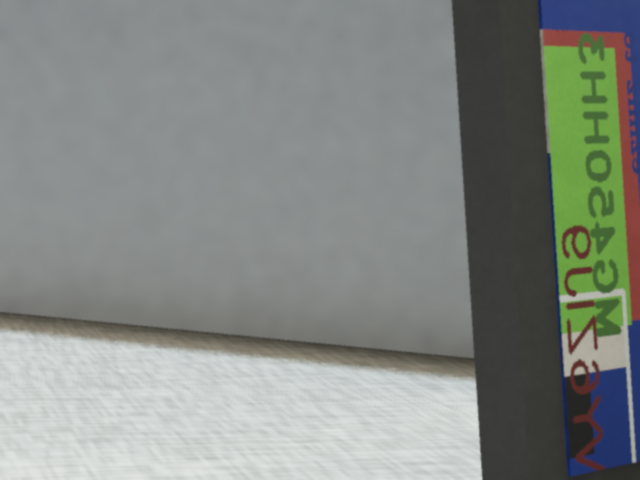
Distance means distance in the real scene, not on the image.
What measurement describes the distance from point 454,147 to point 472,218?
275 mm

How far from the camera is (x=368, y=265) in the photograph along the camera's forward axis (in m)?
0.593

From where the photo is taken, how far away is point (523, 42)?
11.87 inches

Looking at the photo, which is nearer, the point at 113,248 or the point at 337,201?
the point at 337,201

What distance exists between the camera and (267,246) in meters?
0.612

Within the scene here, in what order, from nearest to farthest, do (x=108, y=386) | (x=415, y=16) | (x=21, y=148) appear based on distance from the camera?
1. (x=108, y=386)
2. (x=415, y=16)
3. (x=21, y=148)

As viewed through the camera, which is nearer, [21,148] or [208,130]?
[208,130]

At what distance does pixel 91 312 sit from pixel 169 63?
78 millimetres

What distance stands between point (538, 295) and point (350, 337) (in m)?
0.298

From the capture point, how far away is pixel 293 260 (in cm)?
60.7

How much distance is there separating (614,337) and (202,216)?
0.320 metres

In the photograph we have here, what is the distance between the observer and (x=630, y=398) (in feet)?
1.038

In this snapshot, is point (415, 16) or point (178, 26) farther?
point (178, 26)

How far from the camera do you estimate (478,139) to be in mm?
301

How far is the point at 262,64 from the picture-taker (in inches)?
24.00

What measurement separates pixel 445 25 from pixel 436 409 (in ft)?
0.396

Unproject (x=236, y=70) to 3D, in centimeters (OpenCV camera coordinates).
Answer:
(-2.3, -4.7, 61.5)

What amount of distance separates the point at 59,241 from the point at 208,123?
6.6 centimetres

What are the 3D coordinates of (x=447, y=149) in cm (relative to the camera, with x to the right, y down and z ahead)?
(3.3, -2.4, 57.7)

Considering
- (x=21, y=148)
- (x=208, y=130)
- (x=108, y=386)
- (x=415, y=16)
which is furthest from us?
(x=21, y=148)

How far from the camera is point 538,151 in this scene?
0.994 feet

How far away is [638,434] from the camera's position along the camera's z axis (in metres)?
0.318

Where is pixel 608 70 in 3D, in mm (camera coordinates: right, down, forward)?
(41, -24, 316)
